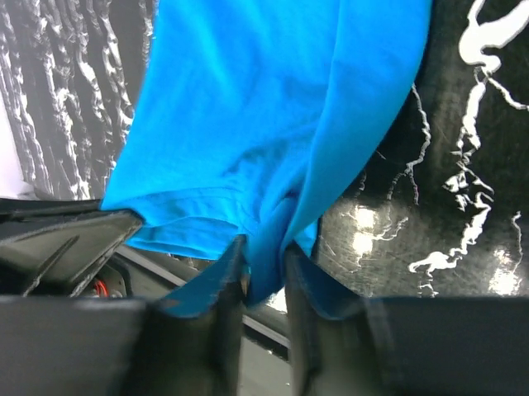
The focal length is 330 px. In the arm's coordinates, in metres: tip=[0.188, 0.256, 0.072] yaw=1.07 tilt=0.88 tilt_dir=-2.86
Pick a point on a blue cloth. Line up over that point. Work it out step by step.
Blue cloth: pixel (270, 98)
Going straight down, the gripper lands at: (330, 211)
Offset right in the picture ≈ -0.031 m
Offset up in the picture ≈ 0.064 m
Picture right, in the arm's axes = (cos(yaw), sin(yaw)) = (cos(1.07), sin(1.07)) = (0.480, 0.877)
Picture up, in the arm's axes = (-sin(yaw), cos(yaw)) = (-0.877, 0.480)
Move = offset right × picture right + offset up × picture up = -0.031 × (0.480, 0.877) + 0.064 × (-0.877, 0.480) = (-0.071, 0.004) m
New position = tip + move = (0.188, 0.256) + (-0.071, 0.004) = (0.117, 0.260) m
Distance to move = √((-0.071)² + 0.004²) = 0.071 m
Lined up to begin with (within 0.02 m)? 0.071 ≥ 0.02, so no
